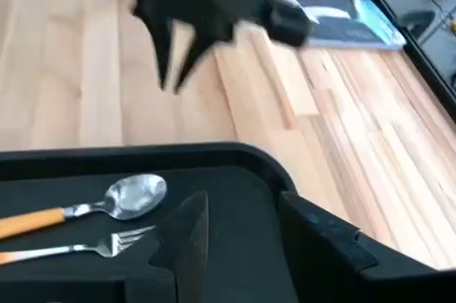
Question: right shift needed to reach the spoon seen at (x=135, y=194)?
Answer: No

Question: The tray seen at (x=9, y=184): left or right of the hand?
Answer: Pretty sure it's left.

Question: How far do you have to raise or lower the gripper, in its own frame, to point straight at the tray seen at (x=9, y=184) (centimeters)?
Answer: It's 8.4 centimeters down in the gripper's frame.

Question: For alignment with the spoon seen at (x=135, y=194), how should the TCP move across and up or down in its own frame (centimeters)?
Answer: Go 9.5 centimeters left and 10.2 centimeters down.

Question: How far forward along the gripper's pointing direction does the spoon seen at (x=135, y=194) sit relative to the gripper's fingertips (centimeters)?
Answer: It's 18.9 centimeters.

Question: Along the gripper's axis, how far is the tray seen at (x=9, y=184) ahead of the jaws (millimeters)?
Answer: About 177 millimeters along the axis.

